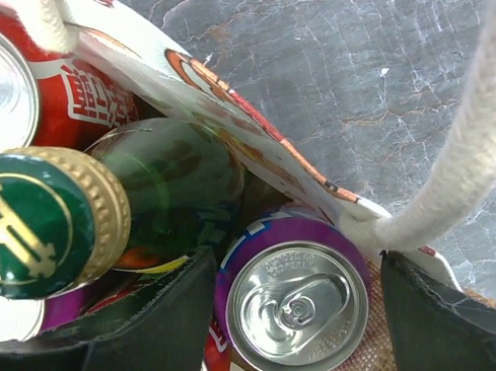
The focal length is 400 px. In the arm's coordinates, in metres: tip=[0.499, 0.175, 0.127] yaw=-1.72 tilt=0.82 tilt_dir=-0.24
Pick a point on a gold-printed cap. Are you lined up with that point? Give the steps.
Gold-printed cap: at (53, 208)
Spot straight below the gripper: (297, 263)
Gap right in the picture ≈ -0.047 m
Gap up in the picture ≈ 0.024 m
Picture right, in the arm's axes = (cos(yaw), sin(yaw)) = (cos(-1.72), sin(-1.72)) = (-0.149, -0.989)
Picture up, in the arm's axes = (-sin(yaw), cos(yaw)) = (0.989, -0.149)
Move = gap right × picture right + gap up × picture up = -0.047 × (-0.149, -0.989) + 0.024 × (0.989, -0.149) = (0.031, 0.043) m
New position = tip + move = (0.499, 0.175) + (0.031, 0.043) = (0.530, 0.218) m
Distance to move = √(0.031² + 0.043²) = 0.053 m
Lined up (within 0.02 m)? 0.053 ≥ 0.02, so no
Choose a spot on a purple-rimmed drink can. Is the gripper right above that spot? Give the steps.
Purple-rimmed drink can: at (292, 279)
Spot straight below the gripper: (297, 263)
Gap right in the picture ≈ -0.002 m
Gap up in the picture ≈ -0.005 m
Picture right, in the arm's axes = (cos(yaw), sin(yaw)) = (cos(-1.72), sin(-1.72)) = (-0.149, -0.989)
Picture up, in the arm's axes = (-sin(yaw), cos(yaw)) = (0.989, -0.149)
Move = gap right × picture right + gap up × picture up = -0.002 × (-0.149, -0.989) + (-0.005) × (0.989, -0.149) = (-0.005, 0.003) m
New position = tip + move = (0.499, 0.175) + (-0.005, 0.003) = (0.494, 0.178) m
Distance to move = √((-0.005)² + 0.003²) = 0.006 m
Lined up (within 0.02 m)? 0.006 < 0.02, so yes
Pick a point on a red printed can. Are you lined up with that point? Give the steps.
Red printed can: at (40, 96)
Spot straight below the gripper: (297, 263)
Gap right in the picture ≈ -0.086 m
Gap up in the picture ≈ 0.058 m
Picture right, in the arm's axes = (cos(yaw), sin(yaw)) = (cos(-1.72), sin(-1.72)) = (-0.149, -0.989)
Picture up, in the arm's axes = (-sin(yaw), cos(yaw)) = (0.989, -0.149)
Move = gap right × picture right + gap up × picture up = -0.086 × (-0.149, -0.989) + 0.058 × (0.989, -0.149) = (0.070, 0.076) m
New position = tip + move = (0.499, 0.175) + (0.070, 0.076) = (0.569, 0.251) m
Distance to move = √(0.070² + 0.076²) = 0.103 m
Lined up (within 0.02 m)? 0.103 ≥ 0.02, so no
